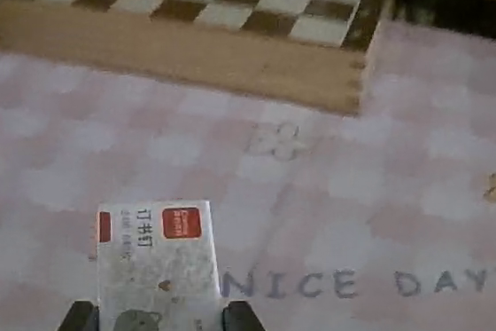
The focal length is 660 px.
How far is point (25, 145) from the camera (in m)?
0.40
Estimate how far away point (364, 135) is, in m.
0.39
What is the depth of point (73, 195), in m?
0.36
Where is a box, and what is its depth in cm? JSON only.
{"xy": [161, 327], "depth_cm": 14.2}
